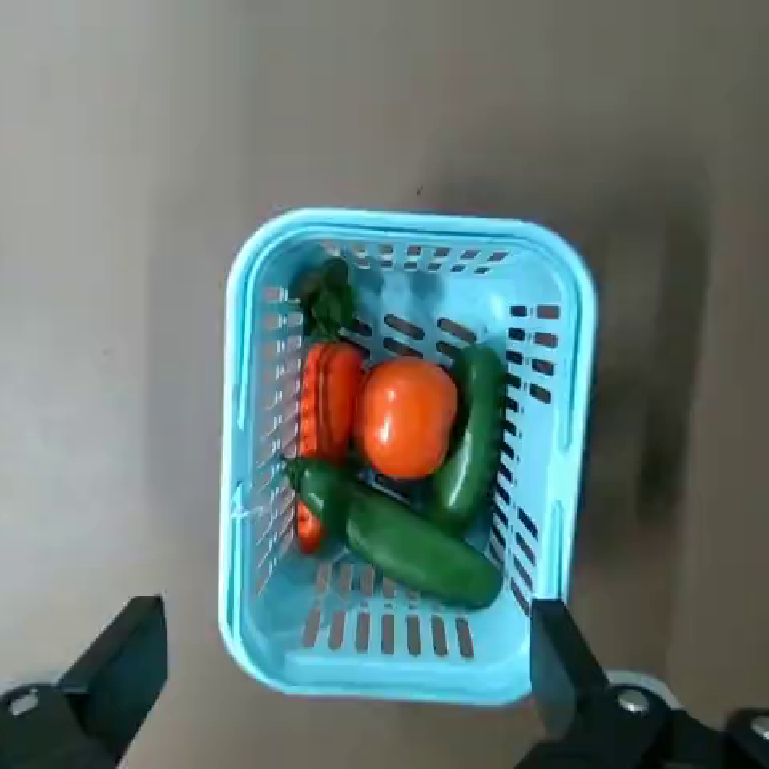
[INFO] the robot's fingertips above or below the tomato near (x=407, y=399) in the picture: Below.
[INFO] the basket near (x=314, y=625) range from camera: 0.407 m.
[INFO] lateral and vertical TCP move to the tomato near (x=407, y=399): Right by 0.022 m and up by 0.015 m.
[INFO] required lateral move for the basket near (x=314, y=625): Left.
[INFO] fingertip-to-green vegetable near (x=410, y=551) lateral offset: Right by 0.024 m.
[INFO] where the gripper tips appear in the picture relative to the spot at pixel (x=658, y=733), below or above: Above.
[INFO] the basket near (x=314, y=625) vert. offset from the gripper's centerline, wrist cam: Down by 0.131 m.
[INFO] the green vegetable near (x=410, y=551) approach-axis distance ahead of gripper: 0.265 m.
